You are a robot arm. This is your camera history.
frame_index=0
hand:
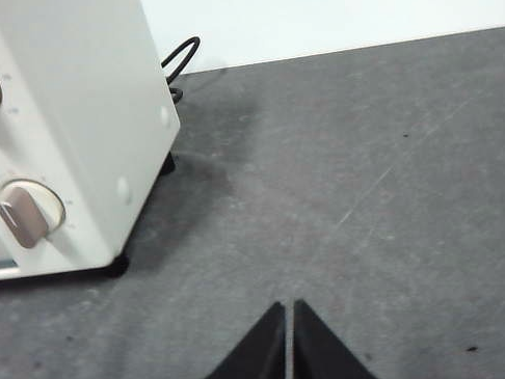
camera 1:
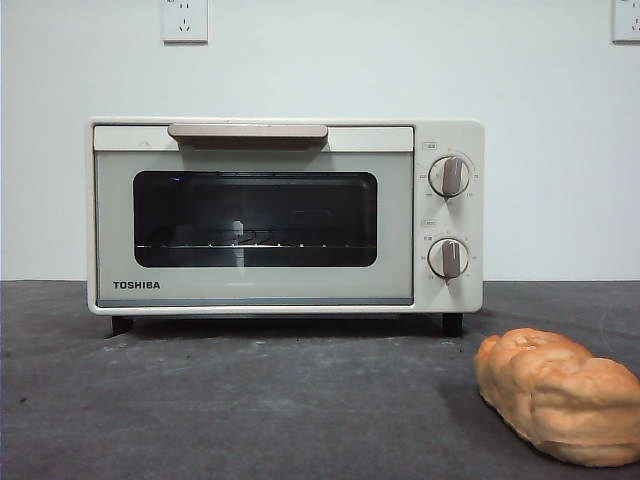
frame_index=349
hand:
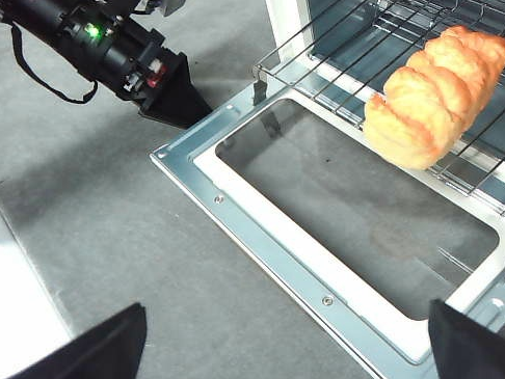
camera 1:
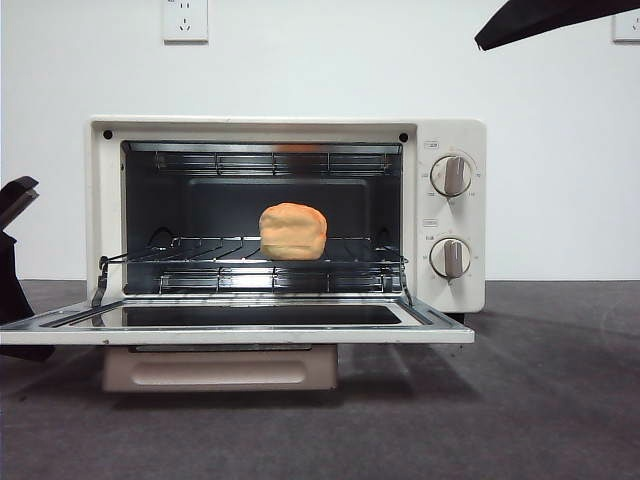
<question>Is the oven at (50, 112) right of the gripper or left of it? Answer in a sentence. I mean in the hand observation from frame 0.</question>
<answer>To bring the tool in line with the oven at (50, 112), nudge it left.</answer>
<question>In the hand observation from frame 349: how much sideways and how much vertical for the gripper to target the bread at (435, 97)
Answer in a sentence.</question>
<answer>You point straight at the bread at (435, 97) after moving 8.8 cm to the right and 3.0 cm up.</answer>
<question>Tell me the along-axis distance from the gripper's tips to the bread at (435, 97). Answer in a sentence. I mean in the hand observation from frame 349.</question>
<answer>The forward offset of the bread at (435, 97) from the gripper's fingertips along the approach axis is 18.0 cm.</answer>
